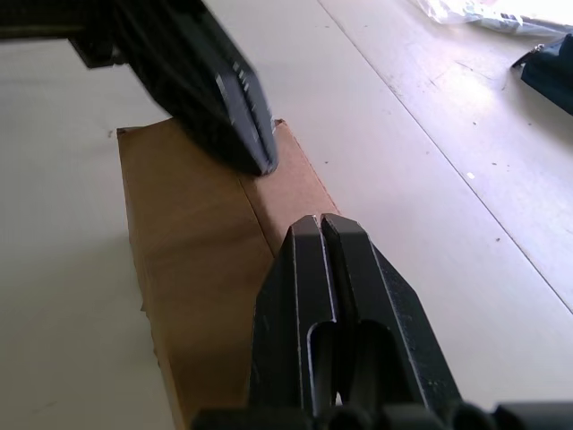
Question: What depth would a depth sensor at the camera report for the spot at pixel (547, 205)?
Answer: I'd say 10.0 inches.

Question: For this image, is the camera closer to the spot at pixel (155, 49) or not, when compared with the spot at pixel (554, 90)? Write 1 for yes and 0 for no.
Answer: 1

Question: Which object has the greater depth, the spot at pixel (469, 160) or the spot at pixel (20, 30)?
Answer: I think the spot at pixel (469, 160).

Question: Quick sanity check: the spot at pixel (265, 227) more than 10 inches out from the camera? Write 1 for yes and 0 for no.
Answer: 0

Question: What's the distance to the spot at pixel (240, 124) from the camera position?
Answer: I'd estimate 4.1 inches.

